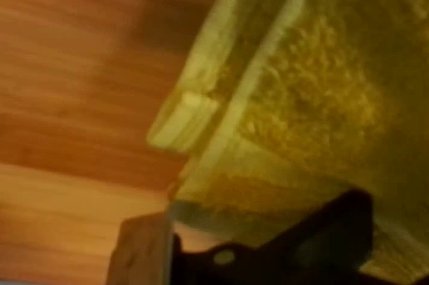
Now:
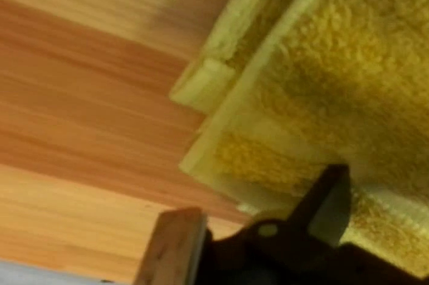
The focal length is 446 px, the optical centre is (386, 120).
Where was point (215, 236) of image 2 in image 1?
on the gripper
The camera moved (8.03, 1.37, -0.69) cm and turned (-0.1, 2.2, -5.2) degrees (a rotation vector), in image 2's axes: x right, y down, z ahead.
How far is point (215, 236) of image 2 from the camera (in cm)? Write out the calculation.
Same point in image 1: it moves with the camera, so can't triangulate
Estimated depth ~ 10.3 cm
